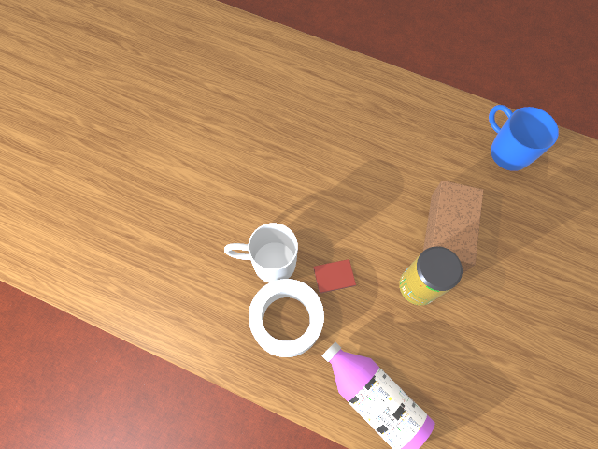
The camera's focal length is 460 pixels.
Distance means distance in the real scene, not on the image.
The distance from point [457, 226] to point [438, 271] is 12 centimeters.
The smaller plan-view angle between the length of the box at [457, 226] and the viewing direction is 11°.
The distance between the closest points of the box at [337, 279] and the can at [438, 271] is 7 centimeters.
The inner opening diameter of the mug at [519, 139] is 8 centimeters.
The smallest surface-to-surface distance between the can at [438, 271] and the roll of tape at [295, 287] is 14 centimeters.
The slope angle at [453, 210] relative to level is 0°.
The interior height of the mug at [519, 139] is 8 centimeters.
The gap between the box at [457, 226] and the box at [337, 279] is 12 centimeters.
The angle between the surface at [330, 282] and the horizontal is 0°.
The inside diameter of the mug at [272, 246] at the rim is 7 centimeters.
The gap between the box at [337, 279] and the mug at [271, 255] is 3 centimeters.
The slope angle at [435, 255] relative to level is 0°.
